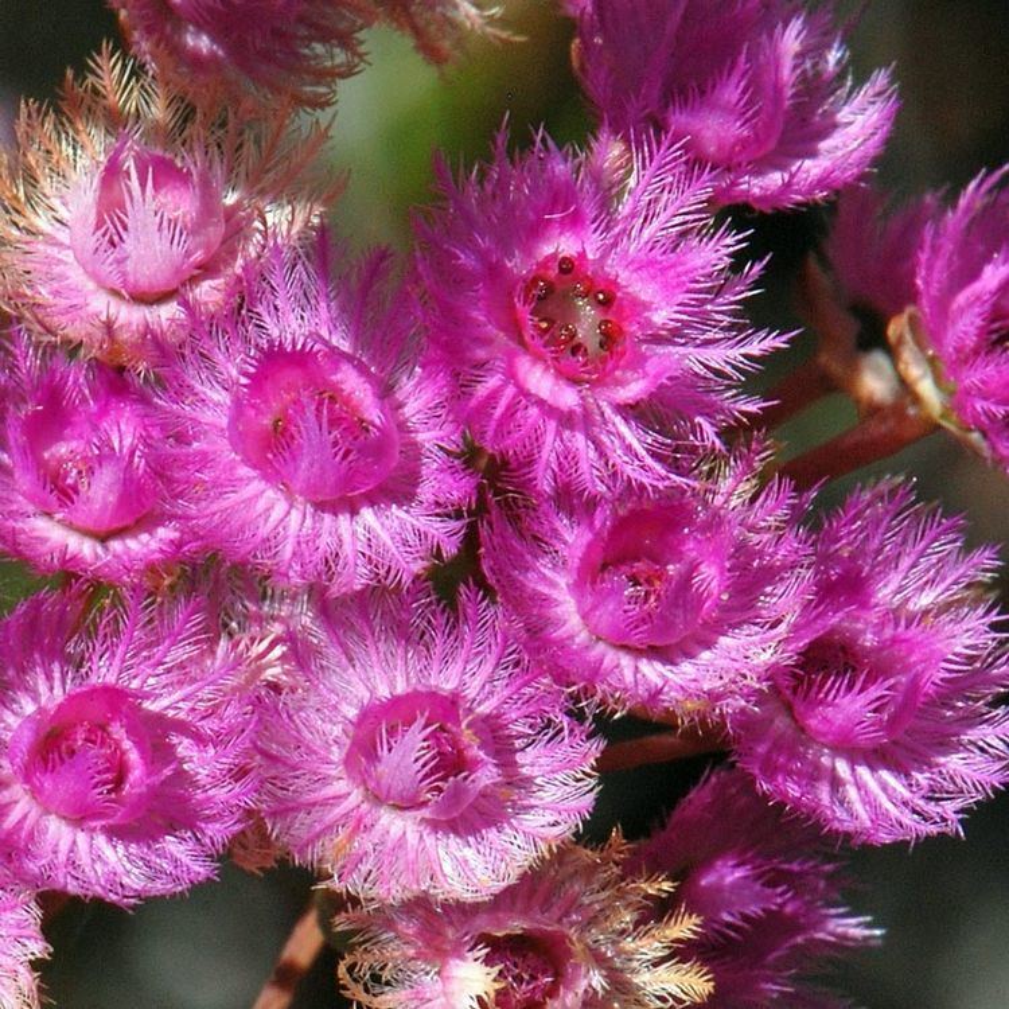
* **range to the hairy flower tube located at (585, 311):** 10 cm
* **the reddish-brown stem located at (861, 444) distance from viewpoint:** 11 cm
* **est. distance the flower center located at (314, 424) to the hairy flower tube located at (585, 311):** 1 cm
